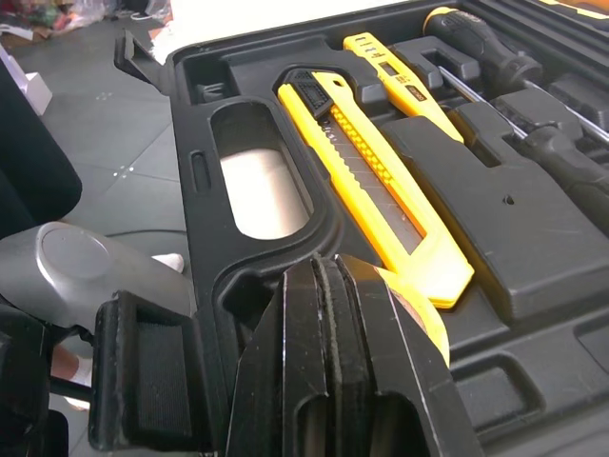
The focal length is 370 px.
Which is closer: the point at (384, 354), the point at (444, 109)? point at (384, 354)
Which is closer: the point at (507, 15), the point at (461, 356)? point at (461, 356)
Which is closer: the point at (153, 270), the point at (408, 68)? point at (408, 68)
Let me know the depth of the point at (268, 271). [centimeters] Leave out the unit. 10.6
